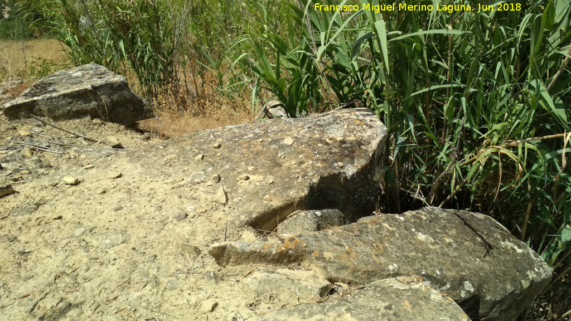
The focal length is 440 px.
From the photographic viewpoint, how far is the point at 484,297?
1.97m

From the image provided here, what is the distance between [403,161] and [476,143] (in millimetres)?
425

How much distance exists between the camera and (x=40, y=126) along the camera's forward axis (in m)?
3.25

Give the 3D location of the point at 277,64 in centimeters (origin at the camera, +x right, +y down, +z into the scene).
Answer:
(-5, -61, 277)

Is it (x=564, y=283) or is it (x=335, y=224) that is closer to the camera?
(x=335, y=224)

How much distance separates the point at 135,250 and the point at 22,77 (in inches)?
191

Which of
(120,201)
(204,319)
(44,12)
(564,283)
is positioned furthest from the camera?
(44,12)

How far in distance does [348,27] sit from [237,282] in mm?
2025

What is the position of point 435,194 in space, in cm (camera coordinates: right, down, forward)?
(93, 21, 271)

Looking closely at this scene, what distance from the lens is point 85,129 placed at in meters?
3.44

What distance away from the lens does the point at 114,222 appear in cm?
205

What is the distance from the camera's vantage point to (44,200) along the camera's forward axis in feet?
7.26

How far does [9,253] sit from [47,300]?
1.26 ft

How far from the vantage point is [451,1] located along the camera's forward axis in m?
2.35

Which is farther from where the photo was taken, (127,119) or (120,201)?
(127,119)

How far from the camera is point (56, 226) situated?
6.62 feet

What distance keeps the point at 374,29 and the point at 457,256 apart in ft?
3.81

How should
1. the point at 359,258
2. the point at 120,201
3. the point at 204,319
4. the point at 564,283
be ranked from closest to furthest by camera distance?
the point at 204,319 → the point at 359,258 → the point at 120,201 → the point at 564,283

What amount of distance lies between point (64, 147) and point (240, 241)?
162 centimetres

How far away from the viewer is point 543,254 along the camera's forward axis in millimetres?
2527

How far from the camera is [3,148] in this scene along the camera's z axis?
2.76 meters

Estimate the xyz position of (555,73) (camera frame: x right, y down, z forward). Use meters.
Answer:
(1.34, -0.43, 2.16)
